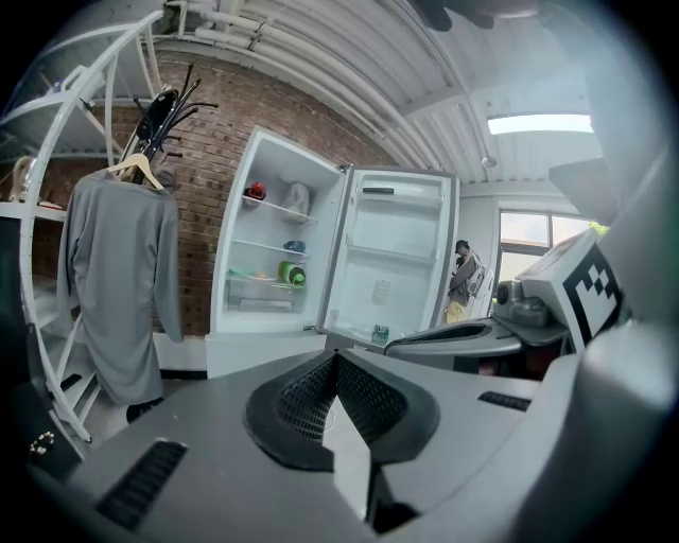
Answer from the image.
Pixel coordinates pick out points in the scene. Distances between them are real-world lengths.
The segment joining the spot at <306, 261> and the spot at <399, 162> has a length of 82.0 inches.
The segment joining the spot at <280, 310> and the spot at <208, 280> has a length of 24.0 inches.
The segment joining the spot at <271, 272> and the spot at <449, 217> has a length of 40.3 inches.
